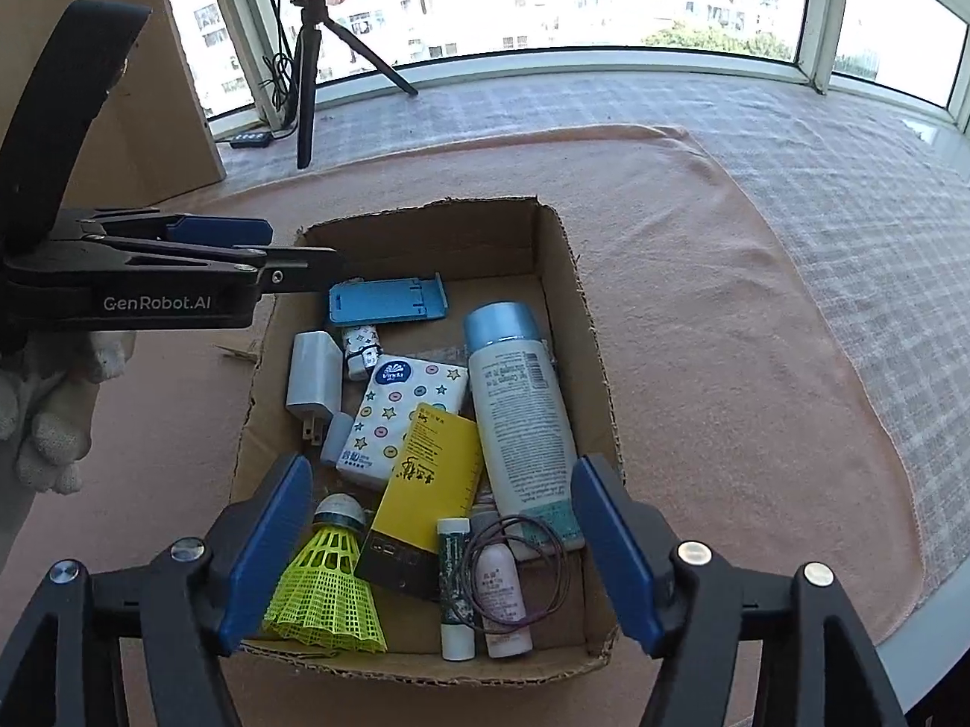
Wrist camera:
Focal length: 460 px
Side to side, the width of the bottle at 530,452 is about 0.05 meters.
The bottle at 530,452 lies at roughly 0.22 meters from the camera.
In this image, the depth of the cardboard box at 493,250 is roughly 0.31 meters.
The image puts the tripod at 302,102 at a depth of 0.44 meters.
